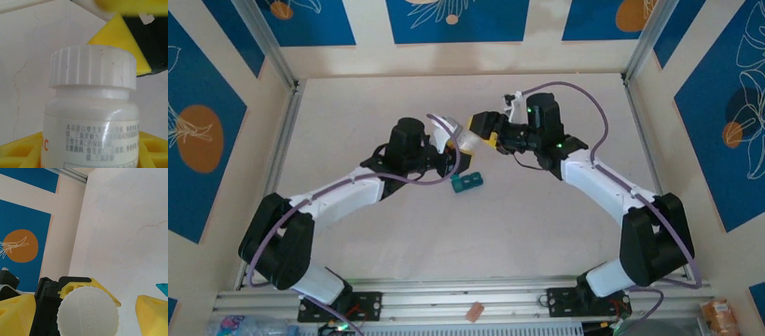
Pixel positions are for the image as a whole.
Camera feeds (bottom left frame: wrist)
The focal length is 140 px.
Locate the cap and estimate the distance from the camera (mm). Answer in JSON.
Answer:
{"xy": [87, 311], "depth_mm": 89}

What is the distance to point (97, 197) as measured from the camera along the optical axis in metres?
0.579

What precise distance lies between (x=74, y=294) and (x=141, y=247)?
11.20 inches

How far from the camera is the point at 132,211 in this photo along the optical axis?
0.384 meters

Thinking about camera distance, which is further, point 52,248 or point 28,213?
point 52,248

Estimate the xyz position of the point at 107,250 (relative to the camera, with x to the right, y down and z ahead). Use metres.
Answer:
(0.078, -0.005, 0.455)

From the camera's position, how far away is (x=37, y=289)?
0.175 metres

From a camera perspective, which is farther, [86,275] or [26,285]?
[26,285]

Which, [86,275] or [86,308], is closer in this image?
[86,308]

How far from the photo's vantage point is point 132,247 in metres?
0.363

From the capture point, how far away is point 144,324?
0.269 feet

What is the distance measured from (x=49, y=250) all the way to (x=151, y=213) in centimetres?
53.1

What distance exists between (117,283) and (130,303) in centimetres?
6.6

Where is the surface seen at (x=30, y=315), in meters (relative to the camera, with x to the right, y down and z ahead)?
(-0.034, 0.041, 0.088)

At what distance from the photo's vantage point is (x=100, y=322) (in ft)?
0.281

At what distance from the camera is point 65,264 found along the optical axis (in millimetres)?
769

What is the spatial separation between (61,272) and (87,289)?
0.683 meters

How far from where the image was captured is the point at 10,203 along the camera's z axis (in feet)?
2.033
